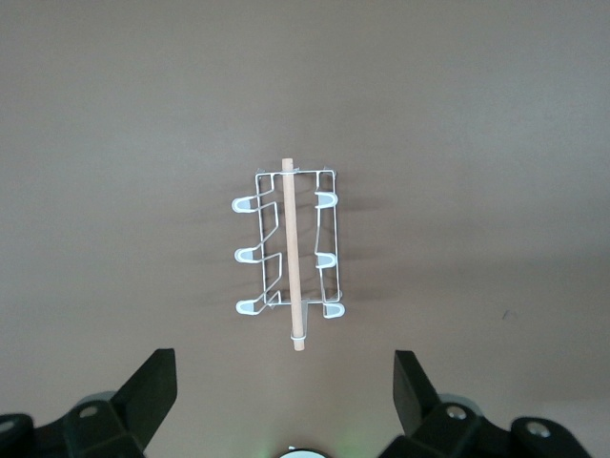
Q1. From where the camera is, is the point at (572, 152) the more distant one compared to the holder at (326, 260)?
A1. yes

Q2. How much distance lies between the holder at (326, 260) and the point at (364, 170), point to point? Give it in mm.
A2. The real-world distance between the holder at (326, 260) and the point at (364, 170) is approximately 209 mm.

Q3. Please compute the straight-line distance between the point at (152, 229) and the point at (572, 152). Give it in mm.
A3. Going straight from the point at (152, 229) to the point at (572, 152) covers 726 mm.

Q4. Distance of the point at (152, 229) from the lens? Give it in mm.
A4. The camera depth at the point at (152, 229) is 648 mm.

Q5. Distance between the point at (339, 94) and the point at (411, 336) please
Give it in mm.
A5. A straight line from the point at (339, 94) to the point at (411, 336) would be 438 mm long.

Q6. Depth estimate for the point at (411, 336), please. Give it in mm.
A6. Along the camera's viewing axis, the point at (411, 336) is 664 mm out.

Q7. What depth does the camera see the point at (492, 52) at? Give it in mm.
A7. The range from the camera to the point at (492, 52) is 591 mm.

